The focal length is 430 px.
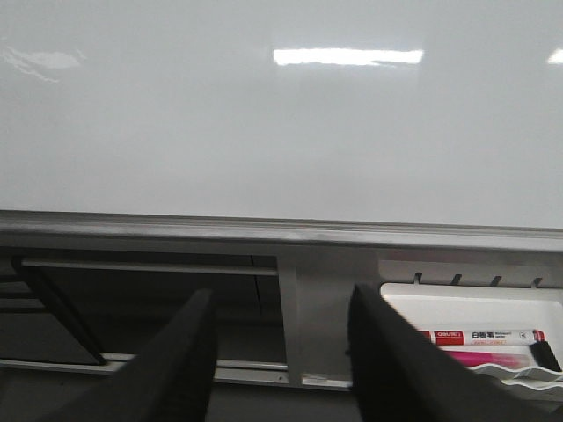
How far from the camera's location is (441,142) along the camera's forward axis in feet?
1.058

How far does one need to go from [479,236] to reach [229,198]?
20.4cm

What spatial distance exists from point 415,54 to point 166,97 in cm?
18.8

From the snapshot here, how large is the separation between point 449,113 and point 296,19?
0.426ft

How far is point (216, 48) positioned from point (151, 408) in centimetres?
29.6

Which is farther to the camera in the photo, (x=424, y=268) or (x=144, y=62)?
(x=424, y=268)

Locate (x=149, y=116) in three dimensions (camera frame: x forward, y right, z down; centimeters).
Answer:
(34.3, -10.8, -6.8)

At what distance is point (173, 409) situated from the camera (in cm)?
7.4

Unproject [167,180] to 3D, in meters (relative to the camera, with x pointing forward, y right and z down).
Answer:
(0.359, -0.098, -0.018)

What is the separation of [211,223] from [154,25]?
0.159 m

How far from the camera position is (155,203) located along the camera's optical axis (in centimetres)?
36.7

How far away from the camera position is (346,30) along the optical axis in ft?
1.001

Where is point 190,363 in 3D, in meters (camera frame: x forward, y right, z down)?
(0.086, -0.019, 0.032)

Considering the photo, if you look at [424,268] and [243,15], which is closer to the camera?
[243,15]

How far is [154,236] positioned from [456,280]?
310mm

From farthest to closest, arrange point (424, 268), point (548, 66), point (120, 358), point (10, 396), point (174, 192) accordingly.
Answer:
point (10, 396) → point (120, 358) → point (424, 268) → point (174, 192) → point (548, 66)

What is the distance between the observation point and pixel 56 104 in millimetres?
349

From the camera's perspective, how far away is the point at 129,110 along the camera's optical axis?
34.3 cm

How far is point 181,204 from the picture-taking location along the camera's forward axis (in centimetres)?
36.4

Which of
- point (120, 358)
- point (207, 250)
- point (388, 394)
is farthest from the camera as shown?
point (120, 358)

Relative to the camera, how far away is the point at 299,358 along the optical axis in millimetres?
617

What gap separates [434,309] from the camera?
457 mm

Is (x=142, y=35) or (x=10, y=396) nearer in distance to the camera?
(x=142, y=35)
